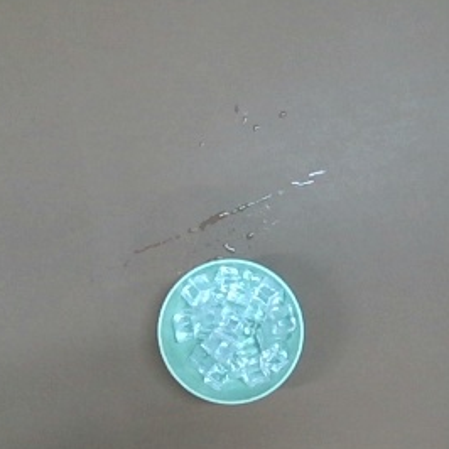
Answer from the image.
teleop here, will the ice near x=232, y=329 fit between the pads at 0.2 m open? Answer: Yes
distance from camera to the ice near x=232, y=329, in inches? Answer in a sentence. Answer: The distance between the lens and the ice near x=232, y=329 is 24.3 in.
